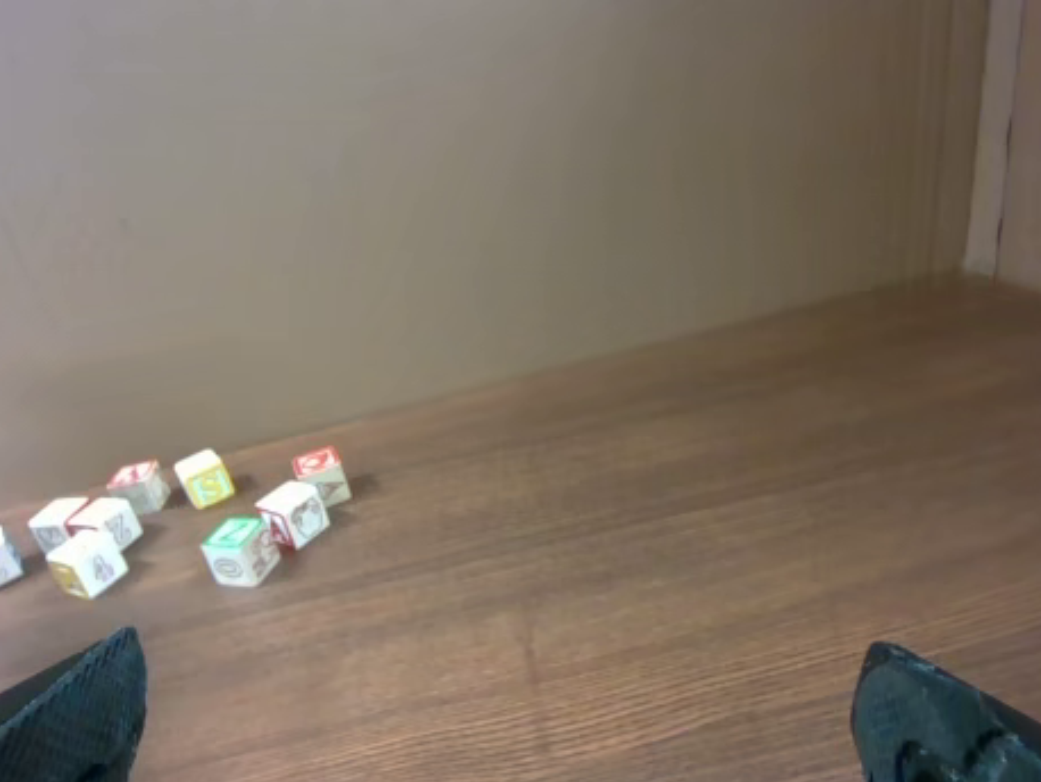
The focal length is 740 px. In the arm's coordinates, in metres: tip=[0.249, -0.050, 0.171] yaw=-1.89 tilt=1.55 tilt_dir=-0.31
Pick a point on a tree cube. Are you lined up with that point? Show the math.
Tree cube: pixel (242, 555)
Going straight down, the gripper lands: below the picture
Error right in the picture: about -0.187 m
Error up in the picture: about 0.277 m
Picture right, in the arm's axes = (cos(yaw), sin(yaw)) = (cos(-1.89), sin(-1.89)) = (-0.314, -0.949)
Picture up, in the arm's axes = (-sin(yaw), cos(yaw)) = (0.949, -0.314)
Move = error right * picture right + error up * picture up = -0.187 * (-0.314, -0.949) + 0.277 * (0.949, -0.314) = (0.322, 0.090) m
New position = tip + move = (0.249, -0.050) + (0.322, 0.090) = (0.571, 0.040) m
Distance to move = sqrt(0.322^2 + 0.090^2) = 0.334 m
Lined up (within 0.02 m)? 0.334 >= 0.02, so no
